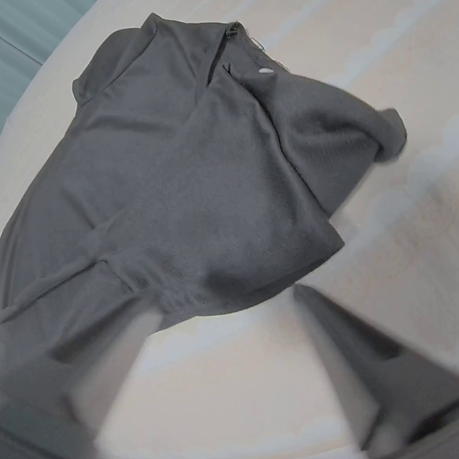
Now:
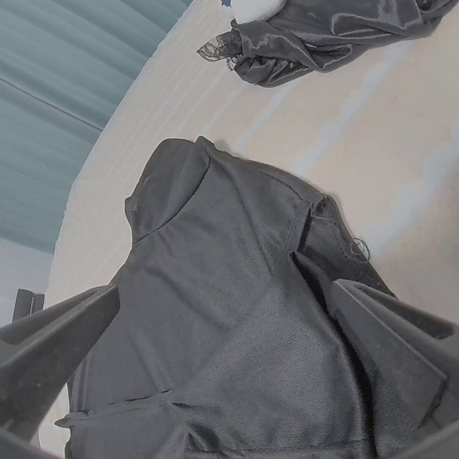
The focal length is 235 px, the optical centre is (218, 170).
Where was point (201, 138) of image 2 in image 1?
[152, 14]
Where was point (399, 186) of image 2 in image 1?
[287, 16]
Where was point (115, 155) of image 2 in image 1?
[60, 72]
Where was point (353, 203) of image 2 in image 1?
[256, 29]
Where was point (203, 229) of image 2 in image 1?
[144, 74]
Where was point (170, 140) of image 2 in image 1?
[121, 30]
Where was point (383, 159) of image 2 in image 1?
[279, 7]
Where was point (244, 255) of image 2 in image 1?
[175, 74]
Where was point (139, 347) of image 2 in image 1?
[72, 191]
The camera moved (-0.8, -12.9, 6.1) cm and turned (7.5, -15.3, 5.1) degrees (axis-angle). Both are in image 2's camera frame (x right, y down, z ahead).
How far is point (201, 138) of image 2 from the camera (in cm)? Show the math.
Match in image 1: (152, 14)
Lens distortion: too large to triangulate
Depth ~ 25.6 cm
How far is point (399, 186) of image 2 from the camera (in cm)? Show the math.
Match in image 1: (287, 16)
Lens distortion: too large to triangulate
Depth ~ 11.6 cm
